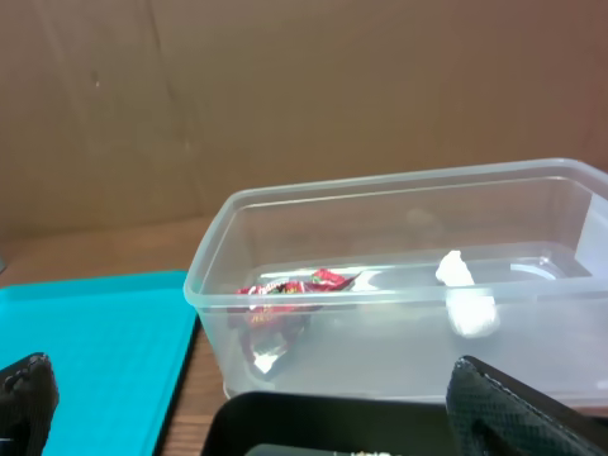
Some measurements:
Does the end effector need a leftward or rightward shift to align with the teal tray located at (110, 323)?
[a] left [b] right
[a]
Is the teal tray located at (110, 323) still farther away than 5.3 in along the line the tool tip is pointing?
[a] No [b] Yes
[b]
